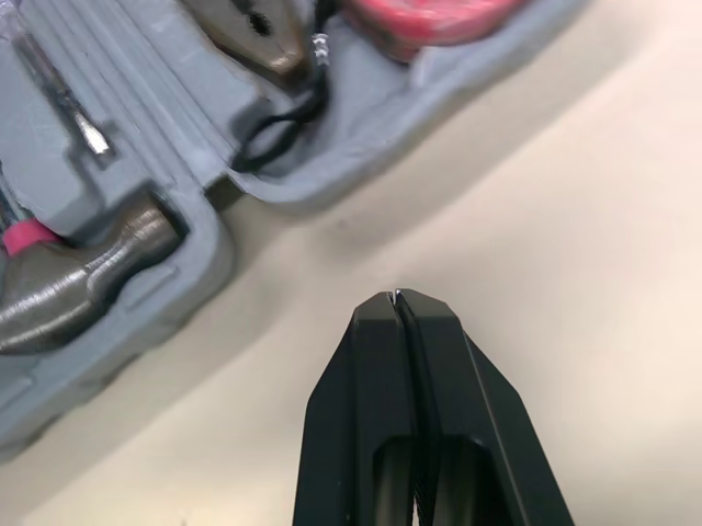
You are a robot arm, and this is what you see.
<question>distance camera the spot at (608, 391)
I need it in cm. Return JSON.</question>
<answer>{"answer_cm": 9.9}</answer>
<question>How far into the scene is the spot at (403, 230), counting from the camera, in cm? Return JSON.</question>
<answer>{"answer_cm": 11.5}</answer>
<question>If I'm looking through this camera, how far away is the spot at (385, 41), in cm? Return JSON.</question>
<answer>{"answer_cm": 11.6}</answer>
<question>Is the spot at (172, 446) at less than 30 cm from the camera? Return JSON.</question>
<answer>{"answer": true}</answer>
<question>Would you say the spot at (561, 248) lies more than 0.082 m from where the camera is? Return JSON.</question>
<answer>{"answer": true}</answer>
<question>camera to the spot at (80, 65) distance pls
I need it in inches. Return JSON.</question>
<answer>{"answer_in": 4.8}</answer>
